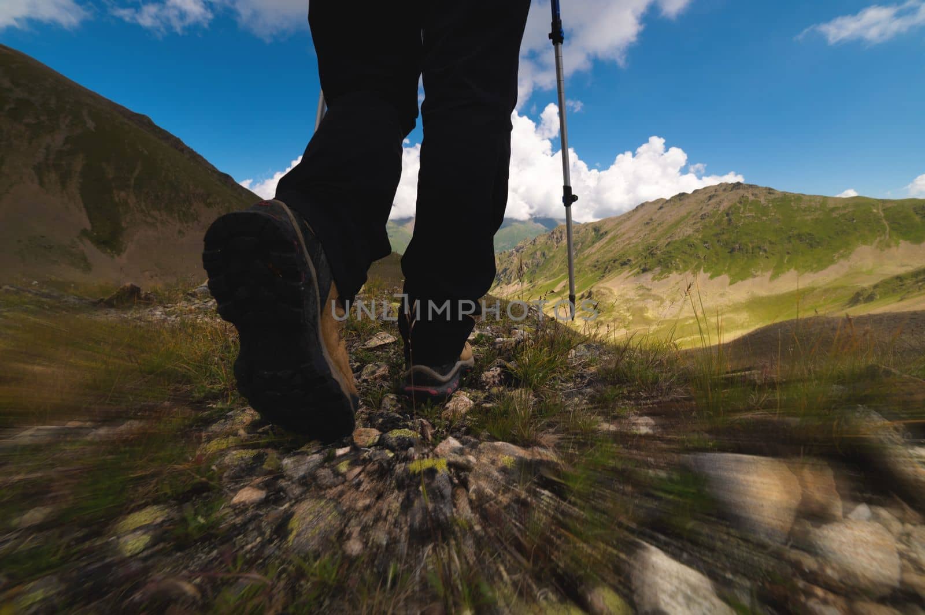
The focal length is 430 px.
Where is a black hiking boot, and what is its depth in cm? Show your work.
Position in the image: (282, 319)
Edge pixels: (245, 209), (323, 439)
Apparent size = √((323 − 245)² + (439 − 209)²) = 243 px
Real size ≈ 28.0 cm
Distance from the camera = focal length × real size / apparent size = 430 × 28.0 / 243 = 49.5 cm
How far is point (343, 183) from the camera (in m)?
0.567
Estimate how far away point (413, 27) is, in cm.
63.3
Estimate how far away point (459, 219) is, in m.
0.595
